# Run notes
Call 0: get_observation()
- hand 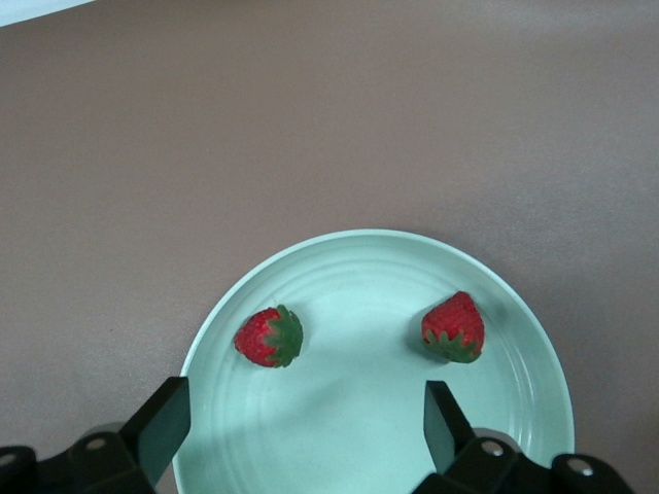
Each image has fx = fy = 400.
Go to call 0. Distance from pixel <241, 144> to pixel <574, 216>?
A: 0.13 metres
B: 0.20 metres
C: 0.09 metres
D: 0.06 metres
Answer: B
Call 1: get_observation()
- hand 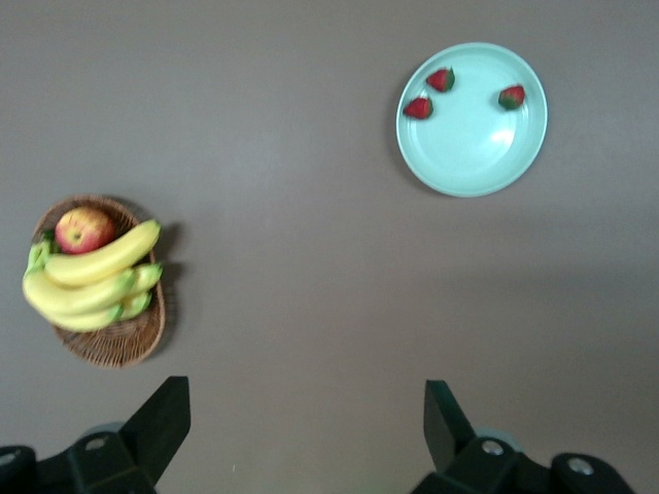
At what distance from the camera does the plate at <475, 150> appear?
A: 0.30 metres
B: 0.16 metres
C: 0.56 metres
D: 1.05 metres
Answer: C
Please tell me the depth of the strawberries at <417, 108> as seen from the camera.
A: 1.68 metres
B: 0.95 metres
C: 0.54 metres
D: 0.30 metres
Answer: C
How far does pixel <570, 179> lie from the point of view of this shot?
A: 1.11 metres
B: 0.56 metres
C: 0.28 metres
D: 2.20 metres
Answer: B
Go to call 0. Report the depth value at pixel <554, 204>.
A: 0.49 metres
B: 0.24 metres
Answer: B
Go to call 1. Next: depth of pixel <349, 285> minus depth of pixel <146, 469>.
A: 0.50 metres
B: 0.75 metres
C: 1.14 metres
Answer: A
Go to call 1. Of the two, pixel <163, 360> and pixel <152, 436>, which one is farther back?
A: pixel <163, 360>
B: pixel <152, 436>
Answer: A
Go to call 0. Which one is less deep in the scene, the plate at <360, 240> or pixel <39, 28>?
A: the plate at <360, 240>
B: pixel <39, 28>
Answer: A
